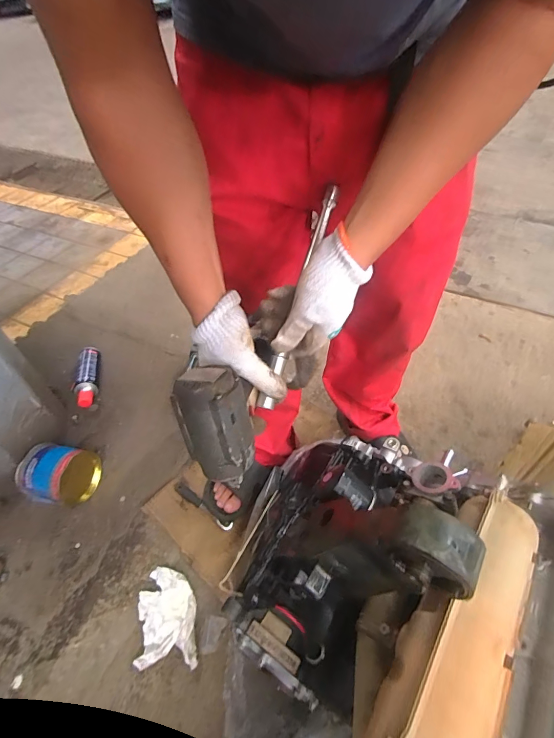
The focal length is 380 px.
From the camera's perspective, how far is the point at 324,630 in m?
0.495

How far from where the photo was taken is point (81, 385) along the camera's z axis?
1.008 m

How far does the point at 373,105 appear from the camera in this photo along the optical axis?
1.343ft

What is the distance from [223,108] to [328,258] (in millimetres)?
237

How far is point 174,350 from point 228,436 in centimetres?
79.3

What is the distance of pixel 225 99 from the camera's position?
44.1cm

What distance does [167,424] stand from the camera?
37.50 inches

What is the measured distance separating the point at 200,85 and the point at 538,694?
0.742 m

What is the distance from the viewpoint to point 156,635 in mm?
684

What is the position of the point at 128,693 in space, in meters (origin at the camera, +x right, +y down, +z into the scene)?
(-0.257, 0.561, 0.649)

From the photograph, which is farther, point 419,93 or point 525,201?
point 525,201

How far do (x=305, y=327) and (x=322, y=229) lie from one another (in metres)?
0.148

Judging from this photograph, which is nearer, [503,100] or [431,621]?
[503,100]

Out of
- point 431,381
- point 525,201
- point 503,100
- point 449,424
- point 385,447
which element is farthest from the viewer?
point 525,201

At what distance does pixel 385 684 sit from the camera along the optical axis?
1.107ft

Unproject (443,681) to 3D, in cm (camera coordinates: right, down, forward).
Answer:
(13.9, 26.2, 31.4)

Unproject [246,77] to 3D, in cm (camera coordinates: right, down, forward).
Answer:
(-3.5, -33.3, 42.9)

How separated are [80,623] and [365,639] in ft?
1.801

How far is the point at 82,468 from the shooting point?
0.821 meters

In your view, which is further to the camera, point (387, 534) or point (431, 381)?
point (431, 381)

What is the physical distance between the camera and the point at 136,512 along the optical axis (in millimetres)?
813

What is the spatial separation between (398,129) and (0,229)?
200.1 centimetres

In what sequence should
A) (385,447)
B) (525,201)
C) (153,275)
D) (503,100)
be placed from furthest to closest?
1. (525,201)
2. (153,275)
3. (385,447)
4. (503,100)
